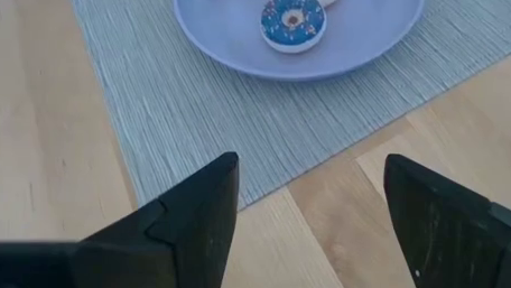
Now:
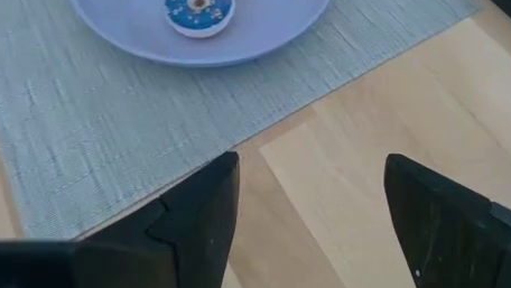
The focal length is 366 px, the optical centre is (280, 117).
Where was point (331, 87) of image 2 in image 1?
[424, 98]
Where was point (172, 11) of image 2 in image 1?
[268, 29]
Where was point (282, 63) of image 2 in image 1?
[374, 75]
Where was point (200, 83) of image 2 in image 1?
[295, 96]
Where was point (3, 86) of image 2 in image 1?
[124, 102]
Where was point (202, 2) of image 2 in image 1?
[295, 20]
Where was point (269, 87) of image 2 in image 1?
[362, 99]
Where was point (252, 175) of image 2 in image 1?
[351, 184]
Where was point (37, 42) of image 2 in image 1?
[149, 61]
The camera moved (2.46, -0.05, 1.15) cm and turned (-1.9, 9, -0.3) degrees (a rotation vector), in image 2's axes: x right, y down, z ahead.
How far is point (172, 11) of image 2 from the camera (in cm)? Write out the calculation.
Match in image 1: (268, 29)
Lens distortion: small
Without the rotation = (268, 29) rotated by (1.9, -9, 0.3) degrees = (210, 14)
Parallax in x = 210 - 172 = 38 px
Pixels from centre = 210 - 280 = -70 px
Depth = (focal length × move right - pixels from centre × move ahead) / parallax = (366 × 2.46 - (-70) × 1.15) / 38 = (900.36 - (-80.5)) / 38 = 980.86 / 38 = 25.8 cm
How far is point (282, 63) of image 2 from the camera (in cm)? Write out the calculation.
Match in image 1: (374, 75)
Lens distortion: small
Without the rotation = (374, 75) rotated by (1.9, -9, 0.3) degrees = (315, 64)
Parallax in x = 315 - 282 = 33 px
Pixels from centre = 315 - 280 = 35 px
Depth = (focal length × move right - pixels from centre × move ahead) / parallax = (366 × 2.46 - 35 × 1.15) / 33 = (900.36 - 40.25) / 33 = 860.11 / 33 = 26.1 cm
